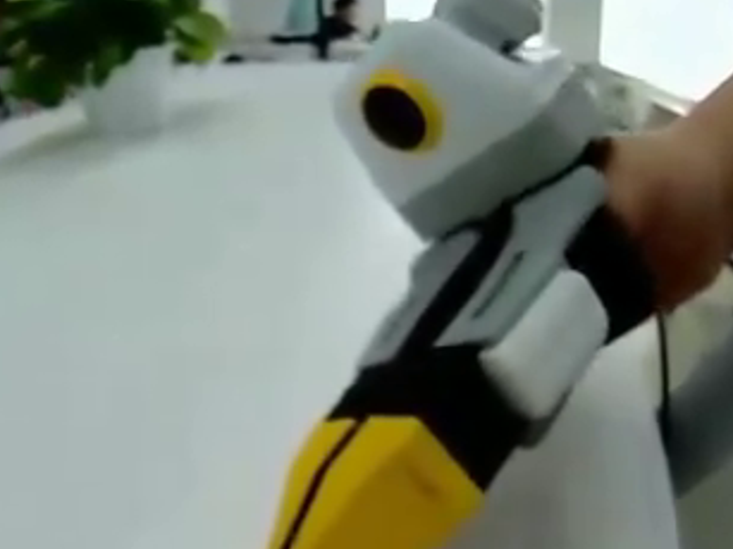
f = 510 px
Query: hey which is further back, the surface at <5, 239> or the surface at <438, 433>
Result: the surface at <5, 239>
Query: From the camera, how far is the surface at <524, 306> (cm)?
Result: around 11 centimetres
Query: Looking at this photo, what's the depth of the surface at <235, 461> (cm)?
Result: around 17 centimetres
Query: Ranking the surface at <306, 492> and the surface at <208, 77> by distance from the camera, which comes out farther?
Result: the surface at <208, 77>
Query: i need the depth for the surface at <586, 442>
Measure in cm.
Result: around 20 centimetres
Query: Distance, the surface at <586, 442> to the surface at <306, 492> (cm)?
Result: around 15 centimetres
